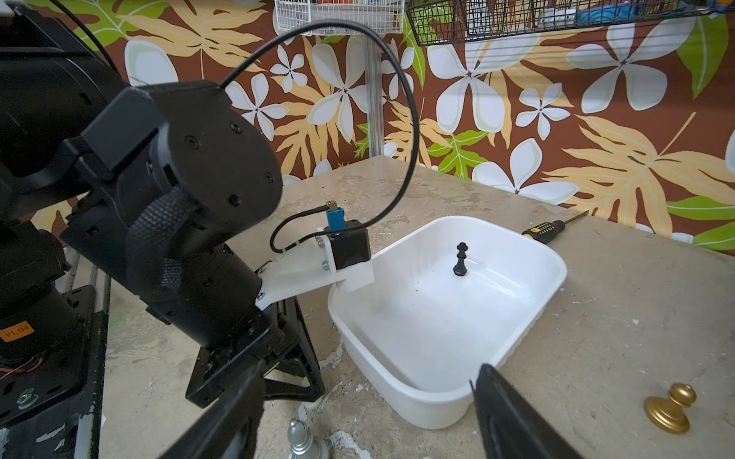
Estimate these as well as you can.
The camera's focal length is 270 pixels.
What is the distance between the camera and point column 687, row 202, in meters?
0.420 meters
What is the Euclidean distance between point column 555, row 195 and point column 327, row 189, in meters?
0.506 meters
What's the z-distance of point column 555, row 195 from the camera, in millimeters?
562 millimeters
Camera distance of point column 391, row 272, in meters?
0.345 meters
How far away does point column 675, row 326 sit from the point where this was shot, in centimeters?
29.2 centimeters
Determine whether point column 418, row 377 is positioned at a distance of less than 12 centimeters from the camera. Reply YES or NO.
NO
